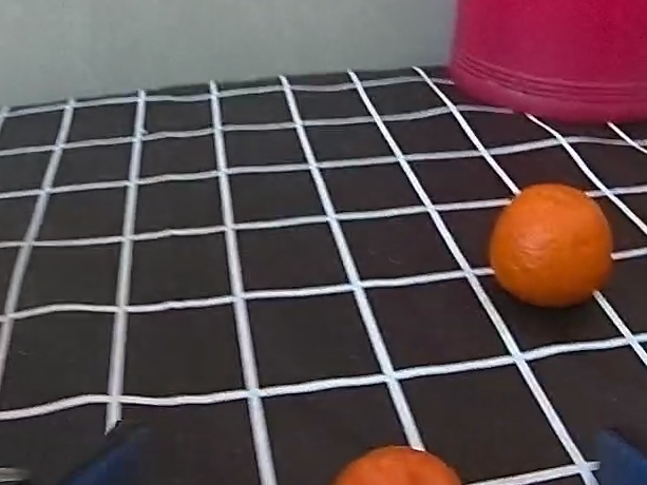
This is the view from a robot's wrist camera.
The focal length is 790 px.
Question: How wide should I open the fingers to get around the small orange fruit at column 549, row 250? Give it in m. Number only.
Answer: 0.039

